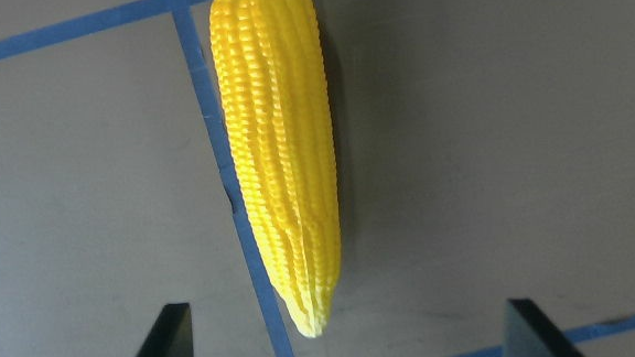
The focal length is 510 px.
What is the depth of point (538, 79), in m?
0.269
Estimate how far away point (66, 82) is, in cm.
27.1
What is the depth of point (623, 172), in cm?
27.7
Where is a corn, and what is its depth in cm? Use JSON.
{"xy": [265, 41], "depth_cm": 22.0}
